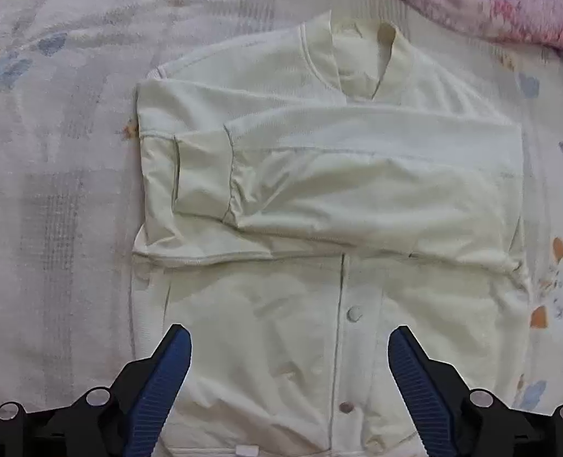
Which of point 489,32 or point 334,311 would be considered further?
point 489,32

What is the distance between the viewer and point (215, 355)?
13.27 inches

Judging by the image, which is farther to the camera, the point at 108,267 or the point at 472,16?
the point at 472,16

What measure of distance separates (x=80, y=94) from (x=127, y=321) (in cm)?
31.0

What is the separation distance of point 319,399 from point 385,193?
0.834 feet

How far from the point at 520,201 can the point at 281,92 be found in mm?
367

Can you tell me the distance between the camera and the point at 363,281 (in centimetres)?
37.2

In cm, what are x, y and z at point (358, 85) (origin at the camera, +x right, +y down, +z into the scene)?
(9.9, -18.8, 40.2)

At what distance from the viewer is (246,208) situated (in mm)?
365

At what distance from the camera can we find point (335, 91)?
0.40 m

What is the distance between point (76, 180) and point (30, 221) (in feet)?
0.28

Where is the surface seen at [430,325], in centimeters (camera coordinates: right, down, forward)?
(18.3, 11.9, 37.2)

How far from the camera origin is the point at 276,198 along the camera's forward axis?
37.0cm

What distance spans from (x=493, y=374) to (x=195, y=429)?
397 mm

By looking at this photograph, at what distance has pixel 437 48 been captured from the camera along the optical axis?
1.466 feet

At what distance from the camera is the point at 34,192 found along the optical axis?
0.35 meters

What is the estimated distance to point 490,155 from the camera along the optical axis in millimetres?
406

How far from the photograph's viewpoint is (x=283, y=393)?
1.105 ft

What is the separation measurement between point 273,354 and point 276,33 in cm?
40.7

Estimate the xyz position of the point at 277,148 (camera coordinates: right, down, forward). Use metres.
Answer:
(-0.005, -0.092, 0.380)
